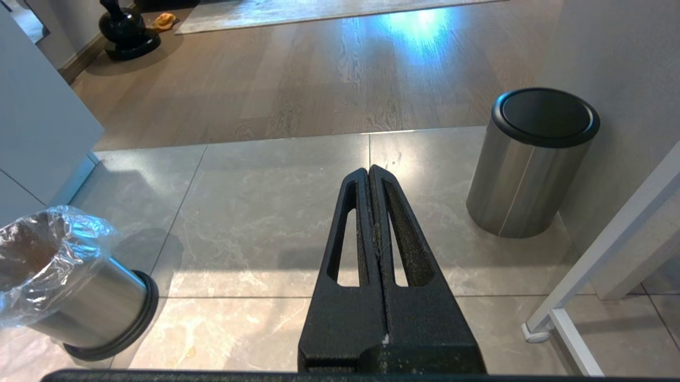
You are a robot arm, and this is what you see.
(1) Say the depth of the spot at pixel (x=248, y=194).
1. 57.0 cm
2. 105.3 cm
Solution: 2.
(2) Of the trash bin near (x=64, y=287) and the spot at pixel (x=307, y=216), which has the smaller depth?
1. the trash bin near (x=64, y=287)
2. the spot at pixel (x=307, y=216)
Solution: 1.
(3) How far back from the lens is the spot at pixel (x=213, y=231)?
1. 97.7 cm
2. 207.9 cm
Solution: 1.
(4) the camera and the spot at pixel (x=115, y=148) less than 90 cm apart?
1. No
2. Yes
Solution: 1.
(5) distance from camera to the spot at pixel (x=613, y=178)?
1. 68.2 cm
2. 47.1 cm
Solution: 1.
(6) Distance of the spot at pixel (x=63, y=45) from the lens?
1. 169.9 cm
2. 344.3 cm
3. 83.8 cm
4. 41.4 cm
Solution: 1.
